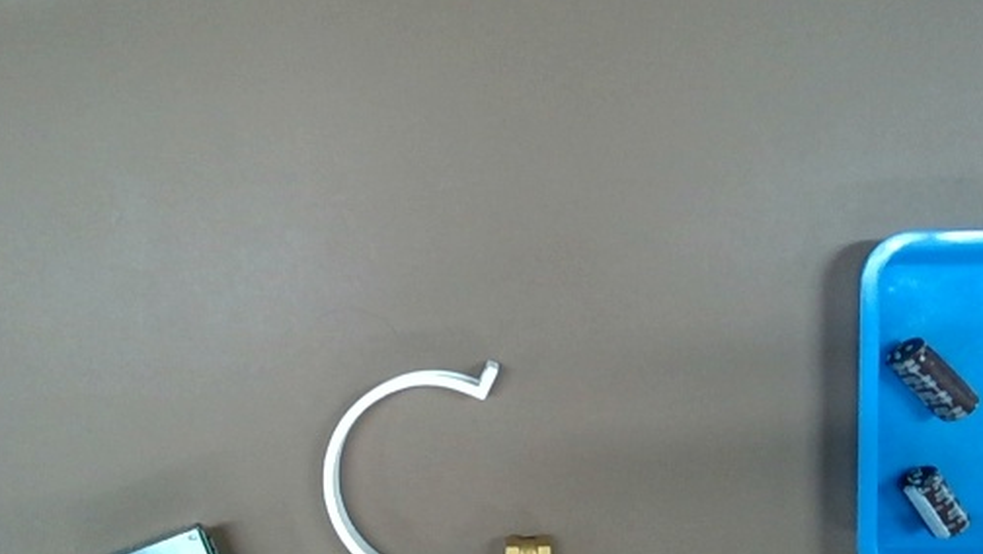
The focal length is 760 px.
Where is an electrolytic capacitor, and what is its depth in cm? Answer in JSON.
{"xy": [923, 371], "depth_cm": 54.0}
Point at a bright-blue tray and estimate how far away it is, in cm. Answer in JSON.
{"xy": [980, 293], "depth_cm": 56.4}
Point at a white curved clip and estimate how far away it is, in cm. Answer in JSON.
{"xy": [465, 385], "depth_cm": 55.7}
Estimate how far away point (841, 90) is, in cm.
56.2
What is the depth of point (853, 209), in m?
0.566
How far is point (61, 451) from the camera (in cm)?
59.4
